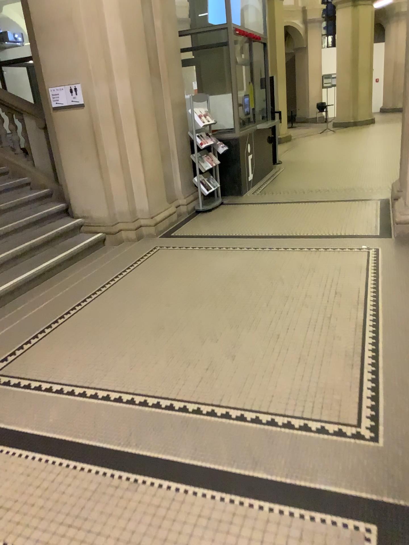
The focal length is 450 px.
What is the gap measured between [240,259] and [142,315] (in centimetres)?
136

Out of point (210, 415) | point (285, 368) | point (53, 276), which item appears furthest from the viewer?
point (53, 276)

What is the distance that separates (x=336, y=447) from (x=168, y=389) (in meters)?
0.98

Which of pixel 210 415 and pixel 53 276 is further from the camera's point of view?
pixel 53 276

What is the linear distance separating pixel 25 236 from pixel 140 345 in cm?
246

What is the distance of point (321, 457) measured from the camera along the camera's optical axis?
1998 millimetres

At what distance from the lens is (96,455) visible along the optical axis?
2.14 meters

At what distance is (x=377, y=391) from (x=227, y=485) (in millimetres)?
965

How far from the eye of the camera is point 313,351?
2.81 metres

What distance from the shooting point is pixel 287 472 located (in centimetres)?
194

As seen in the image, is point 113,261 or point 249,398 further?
point 113,261

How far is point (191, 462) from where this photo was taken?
6.70 feet

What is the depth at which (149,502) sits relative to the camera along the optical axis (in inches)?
73.3

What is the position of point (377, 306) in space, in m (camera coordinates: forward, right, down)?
(3.27, 1.26, 0.29)

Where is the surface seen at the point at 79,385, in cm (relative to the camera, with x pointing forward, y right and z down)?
(272, -75, 72)

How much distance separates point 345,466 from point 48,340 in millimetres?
2227

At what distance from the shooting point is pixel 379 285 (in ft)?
11.9

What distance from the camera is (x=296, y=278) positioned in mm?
3924

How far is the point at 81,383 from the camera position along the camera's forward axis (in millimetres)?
2736

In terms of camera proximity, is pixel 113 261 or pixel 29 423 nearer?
pixel 29 423

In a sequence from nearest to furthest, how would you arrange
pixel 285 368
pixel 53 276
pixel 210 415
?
1. pixel 210 415
2. pixel 285 368
3. pixel 53 276

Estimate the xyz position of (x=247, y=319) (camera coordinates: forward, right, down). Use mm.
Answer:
(3311, 320, 388)

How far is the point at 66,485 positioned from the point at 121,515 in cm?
33
